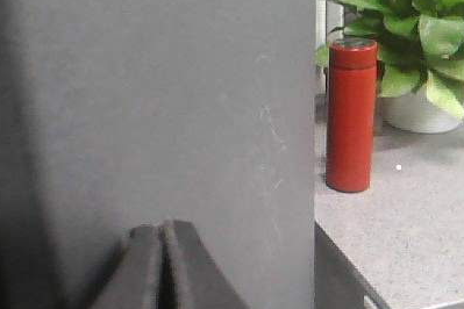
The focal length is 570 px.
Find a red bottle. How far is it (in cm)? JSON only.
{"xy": [350, 115], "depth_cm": 80.1}
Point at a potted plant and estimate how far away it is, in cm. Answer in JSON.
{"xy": [422, 12], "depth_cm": 88.1}
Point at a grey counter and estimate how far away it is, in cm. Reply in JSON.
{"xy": [438, 232], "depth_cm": 73.7}
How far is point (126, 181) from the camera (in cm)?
12.3
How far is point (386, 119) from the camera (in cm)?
104.7
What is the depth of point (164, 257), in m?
0.099
